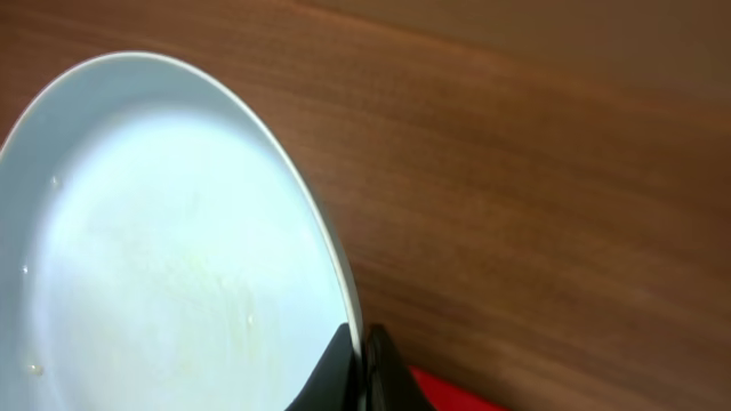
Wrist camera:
Which is at a greater distance from the camera, point [390, 375] or point [725, 275]?
Answer: Point [725, 275].
how far is it point [260, 25] to point [706, 48]
Answer: 37.6 centimeters.
Roughly how much farther back than point [340, 321] is point [260, 25]?
Answer: 25.0 centimeters.
